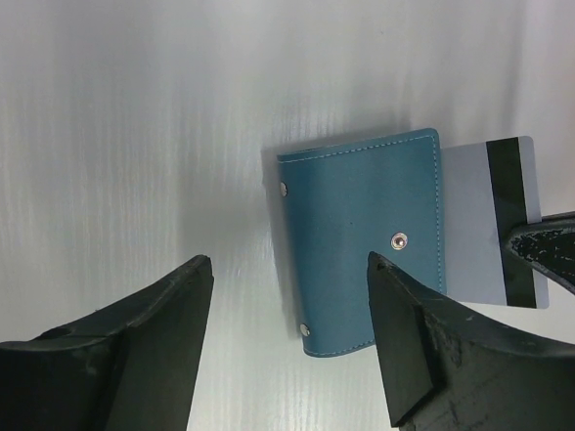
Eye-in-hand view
The estimated depth of the card holder near <359, 235> from the camera is 18.3 centimetres.
The distance separating the surface at <207, 369> and the surface at <477, 220> is roughly 15.4 centimetres.
The camera is separated from the counter near <115, 127> by 15.7 centimetres.
From the camera's viewpoint, the farther of the surface at <58, 32> and the credit card near <471, 220> is the credit card near <471, 220>.
Checking the surface at <570, 89> against the surface at <335, 147>, the one with less depth is the surface at <335, 147>.
The surface at <498, 274> has a depth from the camera of 18.8 centimetres.
From the lens, the surface at <444, 309> is about 9.0 centimetres away.
The distance from the camera to the surface at <477, 220> comes out to 18.7 centimetres.
